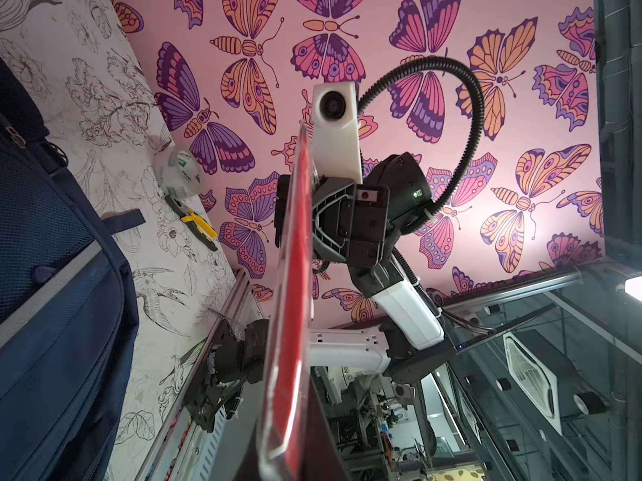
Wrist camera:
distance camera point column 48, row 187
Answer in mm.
197
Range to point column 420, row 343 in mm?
476
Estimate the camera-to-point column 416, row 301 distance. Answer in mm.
415
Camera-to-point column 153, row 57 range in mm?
591
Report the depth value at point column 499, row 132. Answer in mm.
687
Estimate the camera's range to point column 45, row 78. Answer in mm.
316
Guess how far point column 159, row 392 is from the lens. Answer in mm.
367
